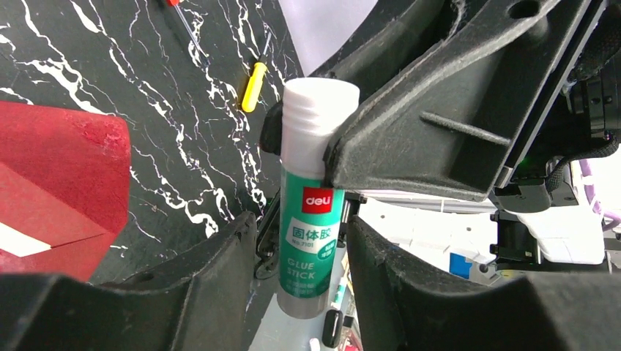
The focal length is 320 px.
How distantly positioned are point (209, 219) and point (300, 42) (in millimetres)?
393

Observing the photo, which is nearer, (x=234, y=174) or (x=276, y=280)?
(x=234, y=174)

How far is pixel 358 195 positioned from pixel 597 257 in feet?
0.94

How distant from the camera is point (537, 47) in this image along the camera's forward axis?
0.356ft

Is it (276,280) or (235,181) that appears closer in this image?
(235,181)

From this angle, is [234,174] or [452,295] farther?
[234,174]

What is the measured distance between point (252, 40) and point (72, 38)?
26.9cm

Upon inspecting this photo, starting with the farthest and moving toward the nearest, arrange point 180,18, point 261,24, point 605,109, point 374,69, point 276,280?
point 276,280 > point 261,24 > point 180,18 > point 605,109 > point 374,69

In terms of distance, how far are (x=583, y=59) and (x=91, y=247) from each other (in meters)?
0.38

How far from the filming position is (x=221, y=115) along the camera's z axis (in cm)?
43.5

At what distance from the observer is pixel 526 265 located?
404 millimetres

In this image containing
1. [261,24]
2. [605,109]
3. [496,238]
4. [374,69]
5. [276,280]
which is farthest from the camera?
[276,280]

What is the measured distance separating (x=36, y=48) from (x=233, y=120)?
9.39 inches

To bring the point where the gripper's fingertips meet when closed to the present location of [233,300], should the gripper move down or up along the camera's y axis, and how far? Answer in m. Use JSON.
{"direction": "down", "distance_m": 0.022}

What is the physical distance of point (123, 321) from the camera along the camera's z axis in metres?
0.05

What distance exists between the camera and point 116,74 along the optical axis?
11.97 inches

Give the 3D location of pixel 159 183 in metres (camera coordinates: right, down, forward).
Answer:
(-0.161, 0.006, 0.349)

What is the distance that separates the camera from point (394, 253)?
0.308 ft

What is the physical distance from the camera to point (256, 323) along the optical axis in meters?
0.51

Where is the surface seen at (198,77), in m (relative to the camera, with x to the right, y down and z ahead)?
(-0.133, -0.127, 0.396)

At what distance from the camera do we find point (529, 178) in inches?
8.88

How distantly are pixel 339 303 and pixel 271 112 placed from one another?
79.2 centimetres

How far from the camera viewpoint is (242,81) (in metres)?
0.47

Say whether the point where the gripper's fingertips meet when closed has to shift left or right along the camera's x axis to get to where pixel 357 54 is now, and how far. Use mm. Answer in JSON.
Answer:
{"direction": "right", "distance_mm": 19}

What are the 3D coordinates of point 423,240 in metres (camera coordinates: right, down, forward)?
(0.170, 0.088, 0.451)

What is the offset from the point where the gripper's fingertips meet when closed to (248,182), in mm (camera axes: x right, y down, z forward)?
(-84, -12, 340)

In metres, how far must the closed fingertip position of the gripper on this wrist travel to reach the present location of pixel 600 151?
0.18
